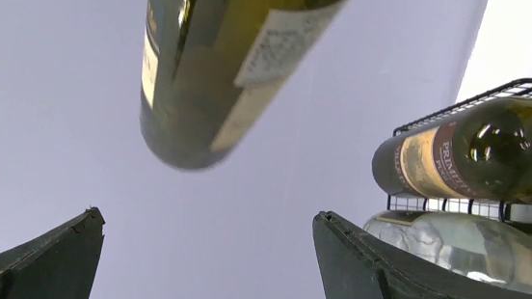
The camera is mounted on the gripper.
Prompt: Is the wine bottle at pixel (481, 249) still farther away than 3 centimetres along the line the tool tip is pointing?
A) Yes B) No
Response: A)

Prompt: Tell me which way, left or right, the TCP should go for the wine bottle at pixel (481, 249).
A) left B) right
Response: B)

